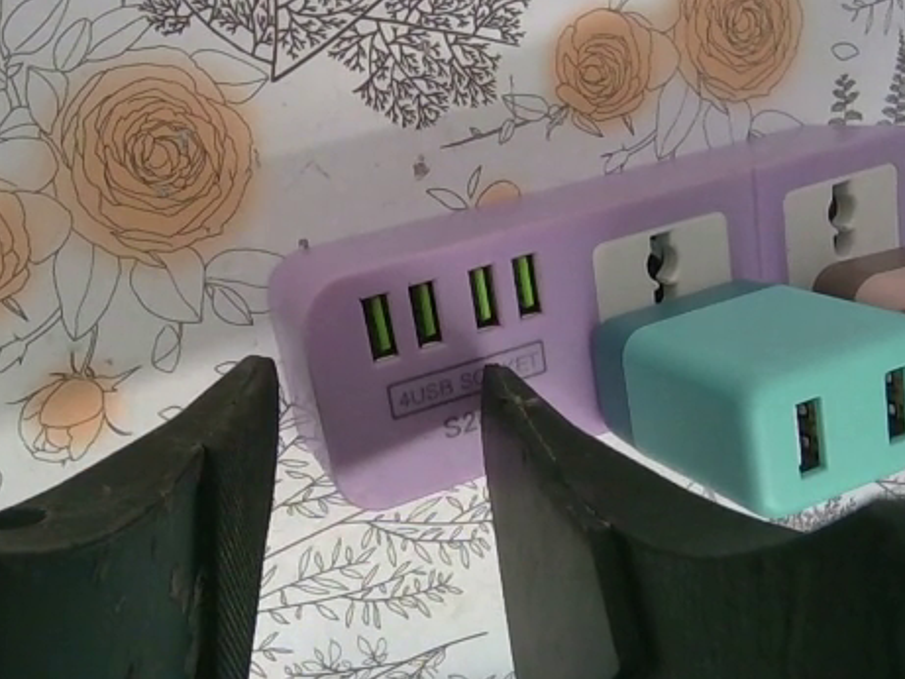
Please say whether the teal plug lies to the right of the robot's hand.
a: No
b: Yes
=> b
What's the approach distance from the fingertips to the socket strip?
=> 0.6 cm
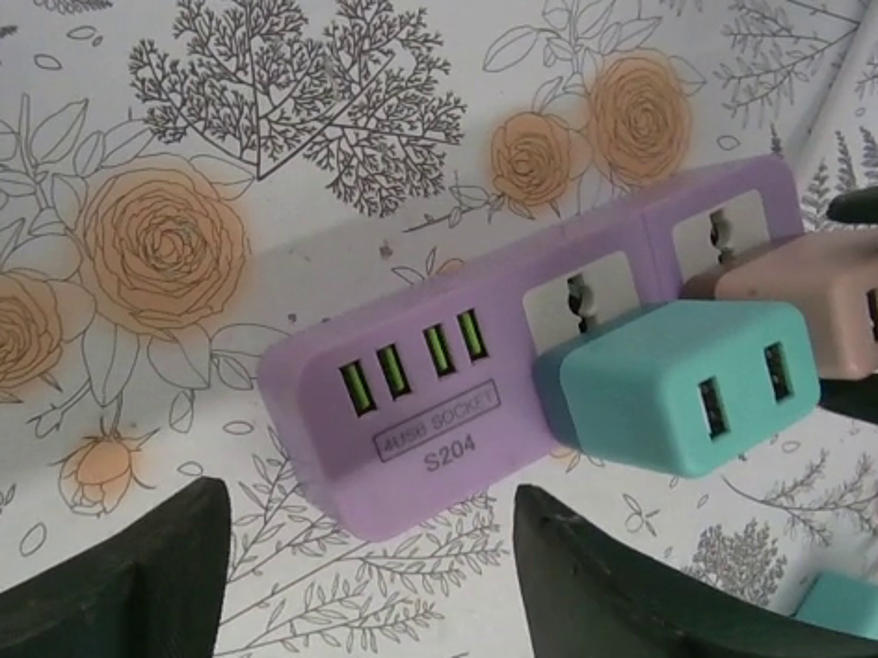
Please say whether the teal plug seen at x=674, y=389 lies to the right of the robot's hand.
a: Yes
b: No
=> a
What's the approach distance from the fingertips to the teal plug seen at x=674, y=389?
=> 1.2 cm
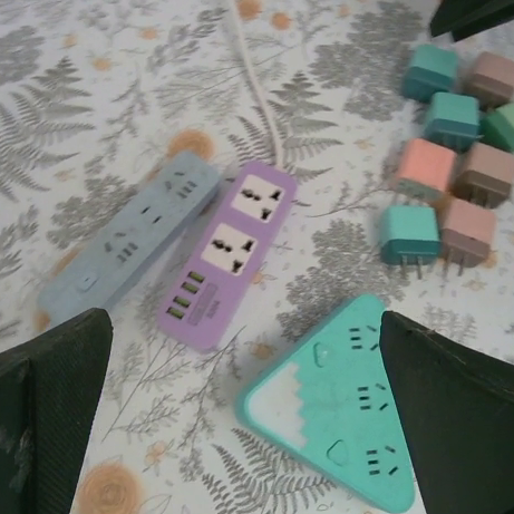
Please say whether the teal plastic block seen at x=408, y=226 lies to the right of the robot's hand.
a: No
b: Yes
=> b
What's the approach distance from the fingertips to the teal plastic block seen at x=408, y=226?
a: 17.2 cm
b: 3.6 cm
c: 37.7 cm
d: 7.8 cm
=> a
